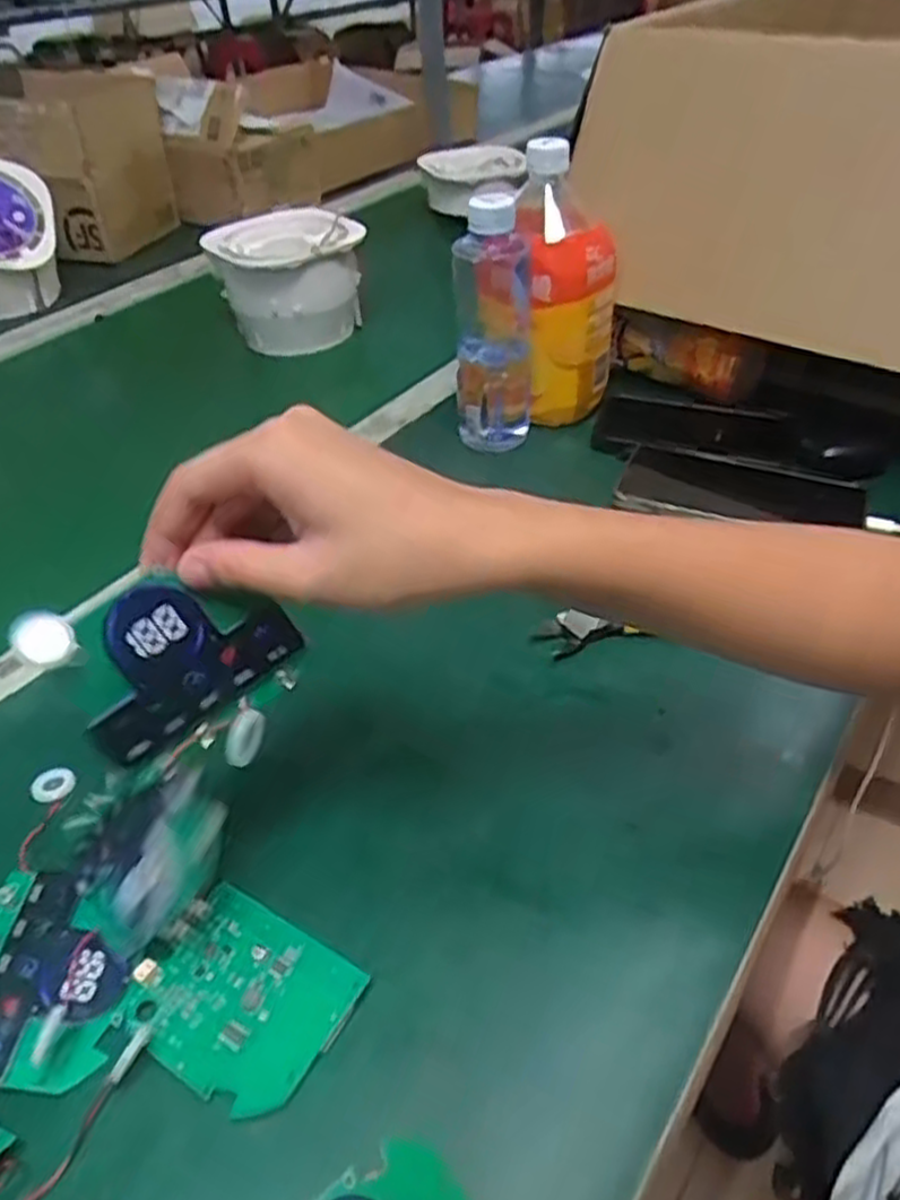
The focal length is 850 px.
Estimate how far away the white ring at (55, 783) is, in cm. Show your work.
Edge pixels: (30, 785), (75, 785)
True size ≈ 2.3 cm
Size in the image = 75 - 30 = 45 px
Distance = focal length * true size / size in the image = 850 * 2.3 / 45 = 43.4 cm
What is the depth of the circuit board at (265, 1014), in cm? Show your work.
Edge pixels: (156, 947), (318, 1059)
True size ≈ 7.9 cm
Size in the image = sqrt((318 - 156)^2 + (1059 - 947)^2) = 197 px
Distance = focal length * true size / size in the image = 850 * 7.9 / 197 = 34.1 cm
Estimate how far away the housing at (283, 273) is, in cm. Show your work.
Edge pixels: (200, 240), (364, 240)
True size ≈ 15.5 cm
Size in the image = 364 - 200 = 164 px
Distance = focal length * true size / size in the image = 850 * 15.5 / 164 = 80.3 cm
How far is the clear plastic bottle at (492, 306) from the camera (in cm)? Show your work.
Edge pixels: (489, 190), (495, 453)
True size ≈ 19.5 cm
Size in the image = sqrt((495 - 489)^2 + (453 - 190)^2) = 263 px
Distance = focal length * true size / size in the image = 850 * 19.5 / 263 = 63.0 cm
